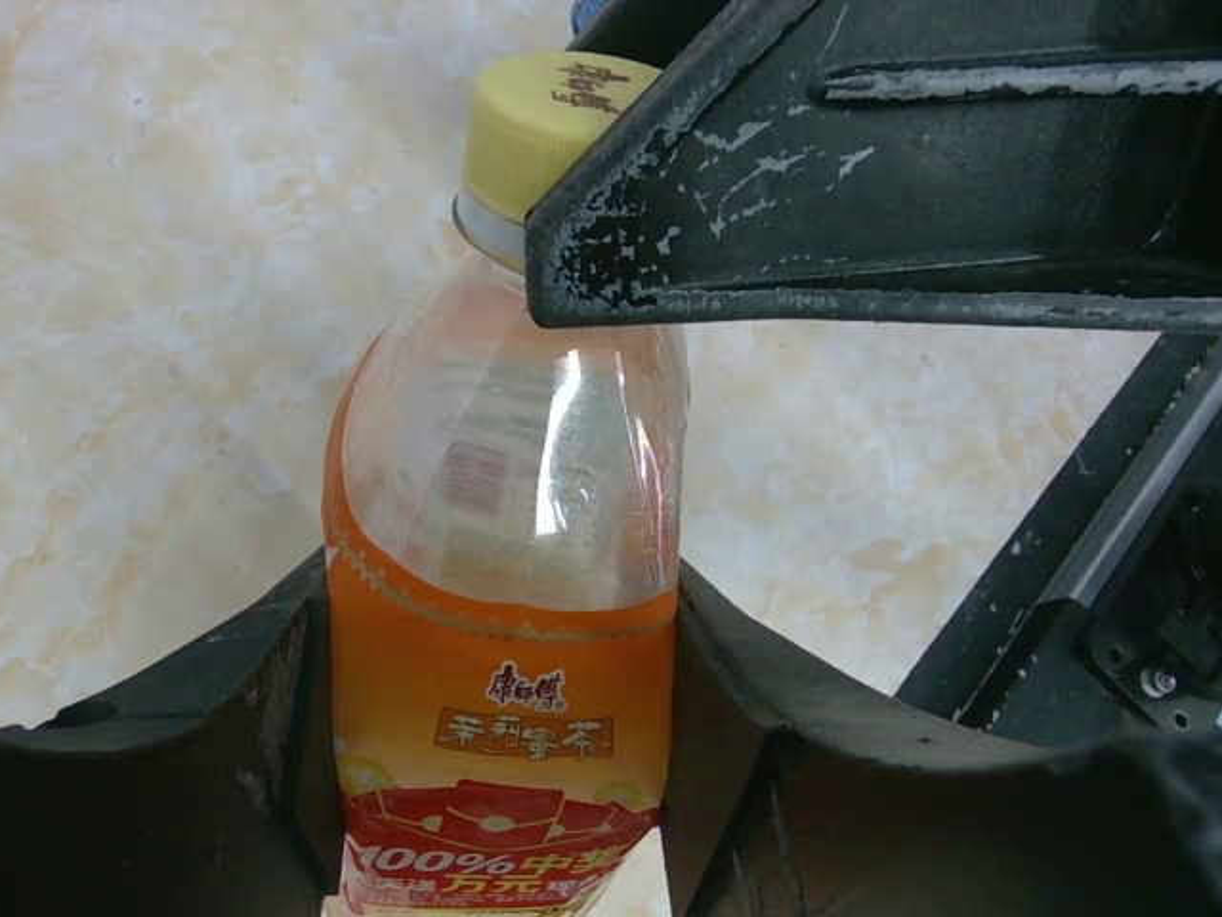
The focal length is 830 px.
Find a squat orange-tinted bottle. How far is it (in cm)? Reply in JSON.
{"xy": [522, 440], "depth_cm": 10.5}
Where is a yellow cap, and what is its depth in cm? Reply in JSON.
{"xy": [547, 115], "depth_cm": 9.2}
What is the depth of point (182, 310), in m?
0.332
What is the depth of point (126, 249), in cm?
33.3
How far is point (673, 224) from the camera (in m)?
0.087
